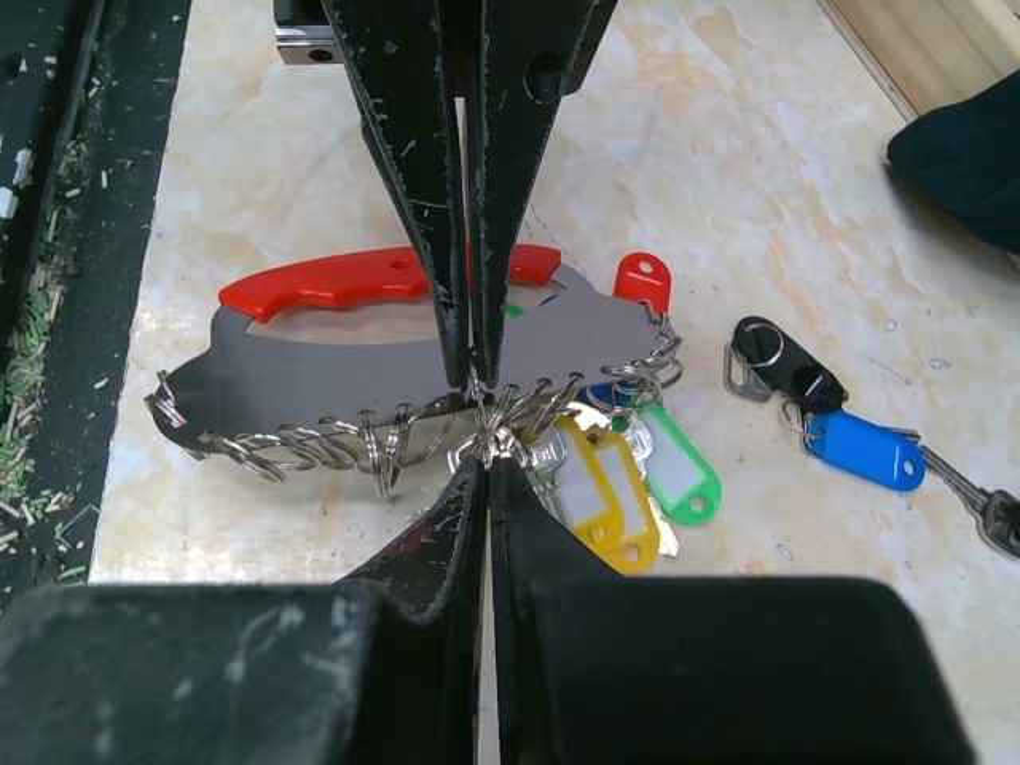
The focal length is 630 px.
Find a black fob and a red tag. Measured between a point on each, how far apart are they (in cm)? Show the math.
Black fob: pixel (786, 362), depth ≈ 23.7 cm
Red tag: pixel (639, 281), depth ≈ 23.7 cm
Offset across the image ≈ 6.4 cm
Depth offset = 23.7 - 23.7 = 0.0 cm
Total distance = √(offset across the image² + depth offset²) = √(6.4² + 0.0²) = 6.4 cm
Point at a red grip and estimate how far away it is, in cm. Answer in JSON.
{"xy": [359, 278], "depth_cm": 20.7}
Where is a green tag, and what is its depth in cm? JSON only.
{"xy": [679, 477], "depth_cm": 21.7}
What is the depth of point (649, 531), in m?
0.207
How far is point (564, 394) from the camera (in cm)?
18.0
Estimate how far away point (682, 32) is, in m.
0.304
